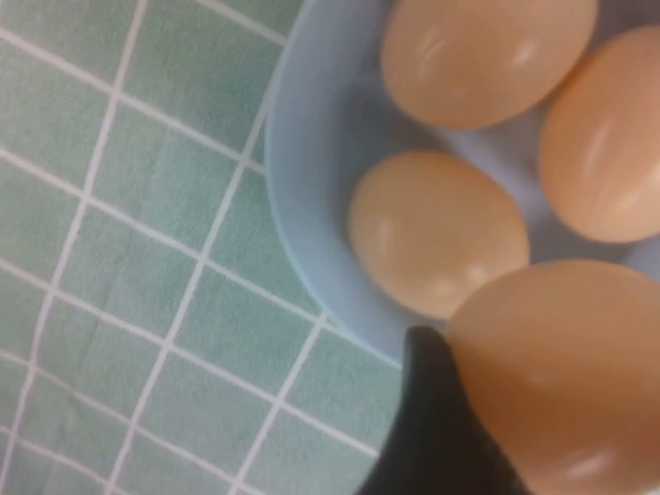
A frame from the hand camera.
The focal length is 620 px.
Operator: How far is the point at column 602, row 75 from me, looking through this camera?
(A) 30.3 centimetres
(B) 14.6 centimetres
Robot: B
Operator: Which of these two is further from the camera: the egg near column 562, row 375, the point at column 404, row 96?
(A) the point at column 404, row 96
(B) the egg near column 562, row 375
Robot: A
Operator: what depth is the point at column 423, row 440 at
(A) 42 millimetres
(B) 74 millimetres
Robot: B
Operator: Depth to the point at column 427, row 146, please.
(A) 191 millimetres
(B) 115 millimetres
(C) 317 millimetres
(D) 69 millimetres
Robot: A
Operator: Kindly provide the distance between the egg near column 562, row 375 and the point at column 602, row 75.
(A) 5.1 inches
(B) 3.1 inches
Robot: B
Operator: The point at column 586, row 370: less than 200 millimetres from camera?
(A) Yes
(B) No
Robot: A
